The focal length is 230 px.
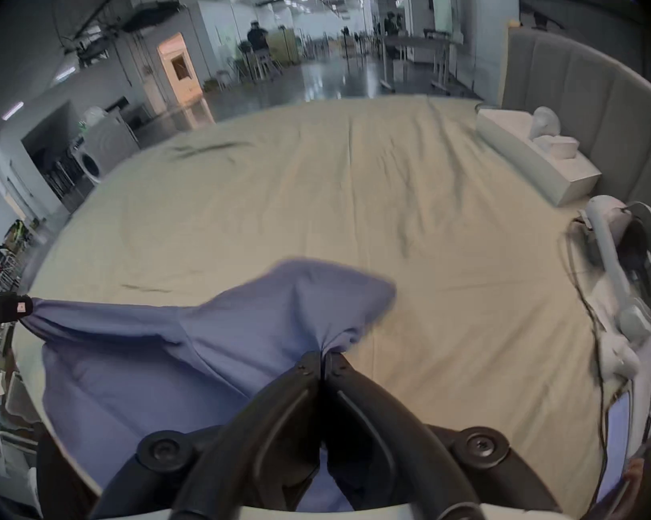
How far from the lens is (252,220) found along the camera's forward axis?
1.117 ft

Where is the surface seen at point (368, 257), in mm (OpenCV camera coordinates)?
(53, -4, 273)

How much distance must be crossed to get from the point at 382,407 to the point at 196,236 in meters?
0.372

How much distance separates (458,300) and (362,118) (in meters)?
0.532

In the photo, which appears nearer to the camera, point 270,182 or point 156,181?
point 270,182

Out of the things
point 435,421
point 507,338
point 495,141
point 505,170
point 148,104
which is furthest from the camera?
point 148,104

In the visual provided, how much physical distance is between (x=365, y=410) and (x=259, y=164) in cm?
48.5

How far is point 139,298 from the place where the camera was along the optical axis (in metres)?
0.281

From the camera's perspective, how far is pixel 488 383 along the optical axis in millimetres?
166

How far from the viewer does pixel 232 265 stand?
0.294 metres

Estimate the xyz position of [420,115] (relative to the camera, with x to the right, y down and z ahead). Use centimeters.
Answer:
(26.8, -40.5, 52.0)

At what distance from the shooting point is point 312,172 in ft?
1.294

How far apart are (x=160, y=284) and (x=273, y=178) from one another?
0.896 ft

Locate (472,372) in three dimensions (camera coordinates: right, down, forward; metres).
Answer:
(0.145, 0.111, 0.177)

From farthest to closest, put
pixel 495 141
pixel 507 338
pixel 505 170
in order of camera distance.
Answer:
pixel 495 141 > pixel 505 170 > pixel 507 338

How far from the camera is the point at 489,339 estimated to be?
191mm

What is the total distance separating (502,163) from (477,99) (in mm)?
2952

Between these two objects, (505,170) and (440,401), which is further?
(505,170)

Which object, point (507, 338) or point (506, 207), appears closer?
point (507, 338)

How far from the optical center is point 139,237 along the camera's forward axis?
375mm

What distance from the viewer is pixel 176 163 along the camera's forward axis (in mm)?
571

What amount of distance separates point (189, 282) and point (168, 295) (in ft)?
0.135

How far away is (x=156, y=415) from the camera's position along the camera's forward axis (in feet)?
0.562
